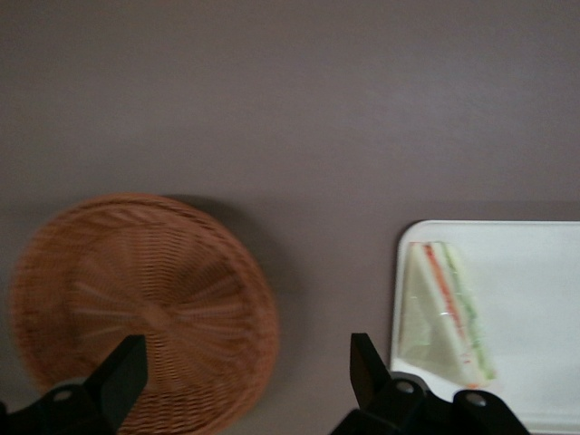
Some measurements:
[INFO] distance from camera to the reddish-brown woven basket at [136, 290]: 41 centimetres
[INFO] estimated depth of the sandwich at [446, 313]: 41 centimetres
[INFO] the beige tray at [535, 272] z distance from camera: 40 centimetres
